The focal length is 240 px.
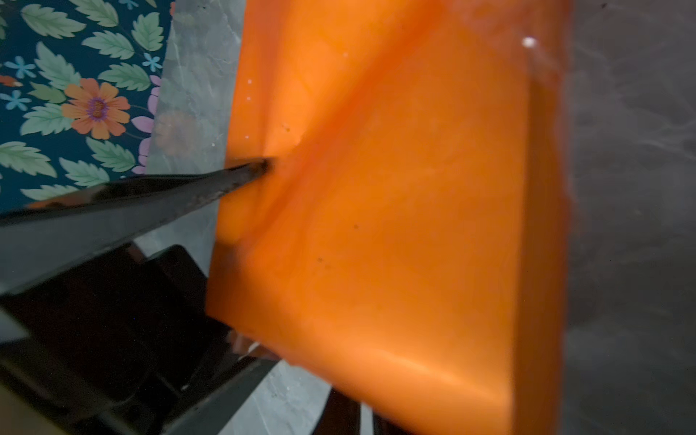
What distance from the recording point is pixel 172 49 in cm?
46.6

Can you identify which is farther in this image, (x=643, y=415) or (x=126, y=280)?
(x=126, y=280)

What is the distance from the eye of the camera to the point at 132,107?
0.52 m

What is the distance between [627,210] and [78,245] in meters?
0.19

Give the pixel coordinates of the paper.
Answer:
[395, 189]

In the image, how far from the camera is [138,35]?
51.4cm

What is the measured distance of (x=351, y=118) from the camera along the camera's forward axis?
0.07 metres

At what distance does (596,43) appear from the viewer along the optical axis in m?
0.10

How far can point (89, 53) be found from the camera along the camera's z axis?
46.6cm

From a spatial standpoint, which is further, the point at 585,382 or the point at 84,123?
the point at 84,123

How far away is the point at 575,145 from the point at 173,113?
546mm

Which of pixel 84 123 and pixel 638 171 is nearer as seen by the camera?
pixel 638 171

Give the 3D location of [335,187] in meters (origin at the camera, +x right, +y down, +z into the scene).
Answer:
(-0.007, -0.005, 0.062)

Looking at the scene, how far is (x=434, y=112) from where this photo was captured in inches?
1.95

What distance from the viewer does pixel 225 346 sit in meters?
0.12

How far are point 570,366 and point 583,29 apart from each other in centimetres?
13.2

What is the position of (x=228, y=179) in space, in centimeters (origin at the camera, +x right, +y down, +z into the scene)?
(-5.1, -1.1, 9.1)

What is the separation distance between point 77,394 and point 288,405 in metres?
0.13
